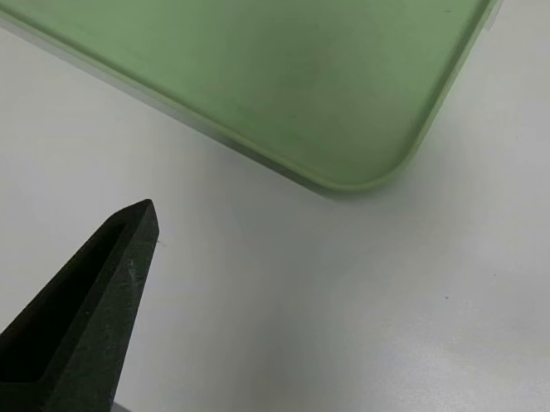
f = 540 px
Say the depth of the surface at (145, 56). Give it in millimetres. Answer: Approx. 288 mm
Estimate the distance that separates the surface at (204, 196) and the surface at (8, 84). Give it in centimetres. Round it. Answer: Approx. 12 cm
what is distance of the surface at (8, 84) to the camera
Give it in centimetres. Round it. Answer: Approx. 30 cm
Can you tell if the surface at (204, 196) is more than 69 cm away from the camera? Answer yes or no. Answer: No
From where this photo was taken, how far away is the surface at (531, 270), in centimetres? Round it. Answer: Approx. 25 cm
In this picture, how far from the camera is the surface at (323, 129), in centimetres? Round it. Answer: Approx. 27 cm
